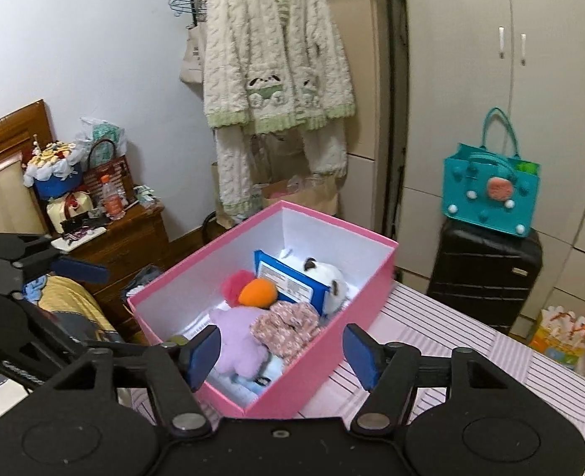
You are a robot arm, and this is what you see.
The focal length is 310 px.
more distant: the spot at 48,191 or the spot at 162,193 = The spot at 162,193
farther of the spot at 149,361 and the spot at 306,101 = The spot at 306,101
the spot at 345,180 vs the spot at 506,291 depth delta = 63.1 cm
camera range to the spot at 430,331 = 40.1 cm
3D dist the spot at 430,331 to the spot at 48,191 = 125.8 cm
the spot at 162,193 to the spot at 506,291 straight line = 155.8 cm
